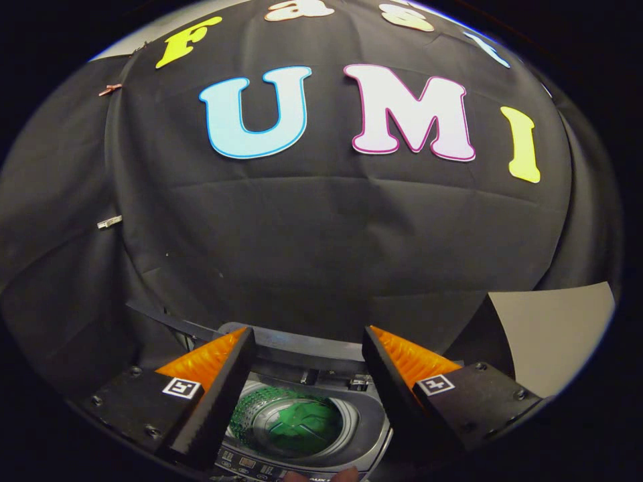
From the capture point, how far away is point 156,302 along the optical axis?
773mm

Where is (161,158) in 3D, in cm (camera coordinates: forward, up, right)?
(52.5, 31.9, -51.2)

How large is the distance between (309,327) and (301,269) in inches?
11.01

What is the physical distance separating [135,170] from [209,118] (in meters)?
0.377

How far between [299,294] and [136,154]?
0.836 metres

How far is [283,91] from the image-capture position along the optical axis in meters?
0.437

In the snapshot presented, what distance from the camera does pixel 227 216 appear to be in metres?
0.598

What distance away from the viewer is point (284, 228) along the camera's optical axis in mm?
600

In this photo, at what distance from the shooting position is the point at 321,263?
632 mm

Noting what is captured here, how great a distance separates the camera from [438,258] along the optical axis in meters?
0.589

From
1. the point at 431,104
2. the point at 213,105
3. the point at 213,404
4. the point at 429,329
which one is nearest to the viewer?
the point at 213,404

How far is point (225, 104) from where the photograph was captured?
0.454 metres

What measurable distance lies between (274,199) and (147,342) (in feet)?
3.682

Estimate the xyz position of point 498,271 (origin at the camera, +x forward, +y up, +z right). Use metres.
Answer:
(0.582, -0.113, 0.631)

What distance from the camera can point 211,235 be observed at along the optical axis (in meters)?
0.631

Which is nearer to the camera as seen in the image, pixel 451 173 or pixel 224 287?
pixel 451 173

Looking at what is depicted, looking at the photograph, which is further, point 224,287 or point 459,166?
point 224,287
